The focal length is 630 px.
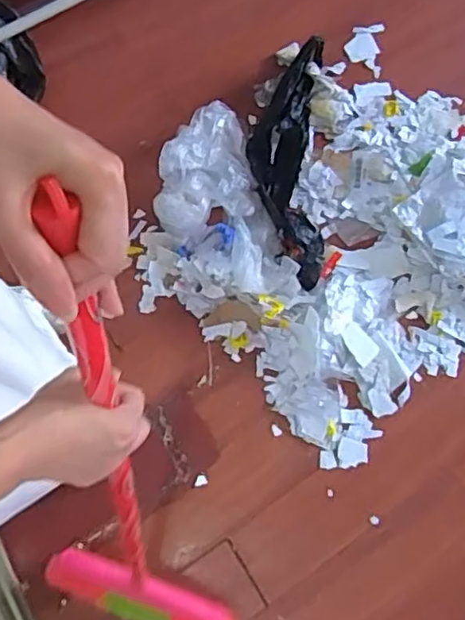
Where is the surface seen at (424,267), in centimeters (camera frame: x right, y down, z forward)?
(38.9, -9.2, 128.0)

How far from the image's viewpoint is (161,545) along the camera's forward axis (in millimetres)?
1168

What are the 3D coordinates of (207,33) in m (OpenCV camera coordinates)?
(-0.060, -0.650, 1.400)

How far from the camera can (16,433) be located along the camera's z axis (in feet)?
1.382

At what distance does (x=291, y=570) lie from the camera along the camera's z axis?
45.78 inches

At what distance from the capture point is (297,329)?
1209 millimetres

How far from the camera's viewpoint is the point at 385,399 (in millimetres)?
1221

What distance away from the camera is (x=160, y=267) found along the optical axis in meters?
1.279

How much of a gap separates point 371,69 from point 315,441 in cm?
82.9

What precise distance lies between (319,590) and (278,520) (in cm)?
12.5

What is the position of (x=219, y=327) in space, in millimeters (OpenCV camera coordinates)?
(-24, 28, 1252)

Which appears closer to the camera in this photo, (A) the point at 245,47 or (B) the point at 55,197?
(B) the point at 55,197

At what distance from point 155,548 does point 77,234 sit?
0.969 metres

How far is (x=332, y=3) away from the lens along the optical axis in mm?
1484

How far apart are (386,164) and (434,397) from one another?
1.582 ft

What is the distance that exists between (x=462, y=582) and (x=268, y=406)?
16.71 inches

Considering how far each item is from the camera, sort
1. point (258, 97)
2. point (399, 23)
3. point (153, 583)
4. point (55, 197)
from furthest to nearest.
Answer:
point (399, 23), point (258, 97), point (153, 583), point (55, 197)

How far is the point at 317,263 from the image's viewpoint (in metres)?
1.262

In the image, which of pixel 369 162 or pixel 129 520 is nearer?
pixel 129 520

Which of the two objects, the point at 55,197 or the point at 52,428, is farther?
the point at 52,428

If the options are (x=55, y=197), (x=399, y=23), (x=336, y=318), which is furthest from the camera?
(x=399, y=23)

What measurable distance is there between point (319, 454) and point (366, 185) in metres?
0.551

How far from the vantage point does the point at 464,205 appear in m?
1.268
